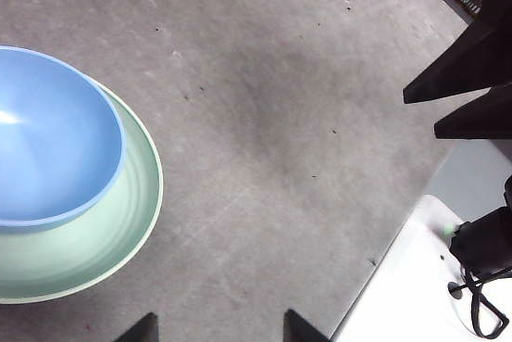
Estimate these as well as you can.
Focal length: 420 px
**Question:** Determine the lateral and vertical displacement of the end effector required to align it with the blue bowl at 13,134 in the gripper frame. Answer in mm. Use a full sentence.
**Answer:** Aligning the claw with the blue bowl at 13,134 in the gripper's own frame takes 147 millimeters to the left and 25 millimeters up.

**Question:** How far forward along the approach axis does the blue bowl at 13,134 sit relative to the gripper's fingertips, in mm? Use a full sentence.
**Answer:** In the pointing direction, the distance still to close between the jaws and the blue bowl at 13,134 is 192 millimeters.

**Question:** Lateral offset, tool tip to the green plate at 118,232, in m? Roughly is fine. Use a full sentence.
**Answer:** The side offset from the fingertips to the green plate at 118,232 works out to 0.08 meters to the left.

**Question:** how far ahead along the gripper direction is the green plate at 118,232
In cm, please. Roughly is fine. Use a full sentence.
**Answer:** Looking down the gripper's axis, the fingertips are behind the green plate at 118,232 by 17 centimeters.

